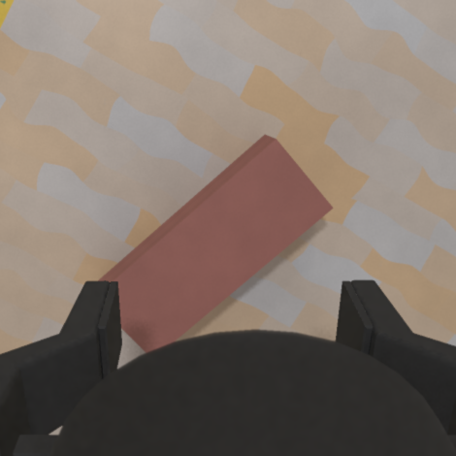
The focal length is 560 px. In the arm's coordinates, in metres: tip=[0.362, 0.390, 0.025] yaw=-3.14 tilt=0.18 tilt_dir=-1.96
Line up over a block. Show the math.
Block: pixel (214, 244)
Going straight down, the gripper lands at: (206, 246)
Offset right in the picture ≈ 0.004 m
Offset up in the picture ≈ 0.001 m
Picture right, in the arm's axes = (cos(yaw), sin(yaw)) = (cos(-3.14), sin(-3.14)) = (-1.000, -0.002)
Picture up, in the arm's axes = (-sin(yaw), cos(yaw)) = (0.002, -1.000)
Move = offset right × picture right + offset up × picture up = 0.004 × (-1.000, -0.002) + 0.001 × (0.002, -1.000) = (-0.004, -0.001) m
Goal = tip + move = (0.362, 0.390) + (-0.004, -0.001) = (0.358, 0.389) m
Distance to move = √((-0.004)² + (-0.001)²) = 0.004 m
Lined up to begin with (within 0.02 m)? 0.004 < 0.02, so yes
